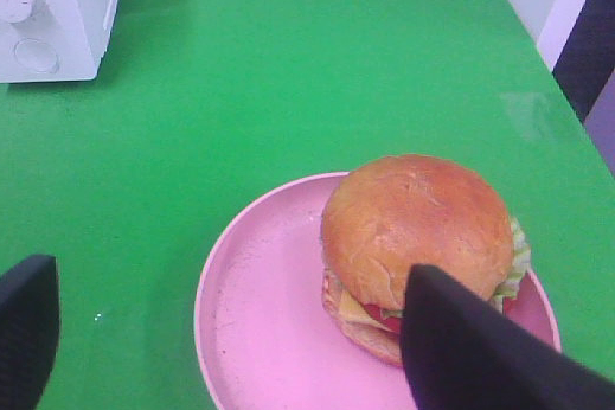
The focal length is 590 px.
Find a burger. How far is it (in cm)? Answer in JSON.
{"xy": [405, 210], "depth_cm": 31.0}
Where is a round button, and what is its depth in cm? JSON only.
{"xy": [34, 55], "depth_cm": 49.0}
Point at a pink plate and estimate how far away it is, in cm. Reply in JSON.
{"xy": [292, 386], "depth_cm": 34.5}
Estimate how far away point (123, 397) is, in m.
0.346
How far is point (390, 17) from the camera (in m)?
0.573
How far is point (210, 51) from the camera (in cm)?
55.0
